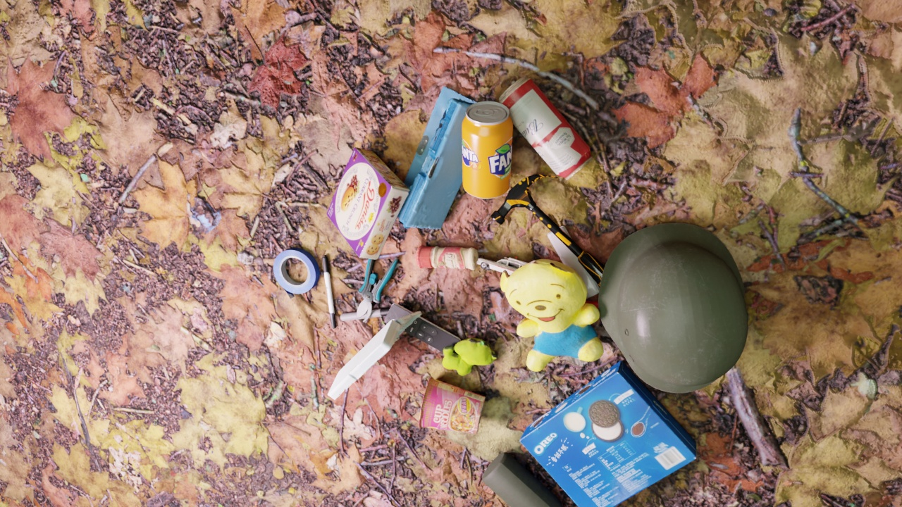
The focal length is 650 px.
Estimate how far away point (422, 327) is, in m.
1.21
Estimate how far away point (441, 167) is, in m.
1.05
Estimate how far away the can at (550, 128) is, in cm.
102.1
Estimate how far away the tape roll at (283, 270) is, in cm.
127.5
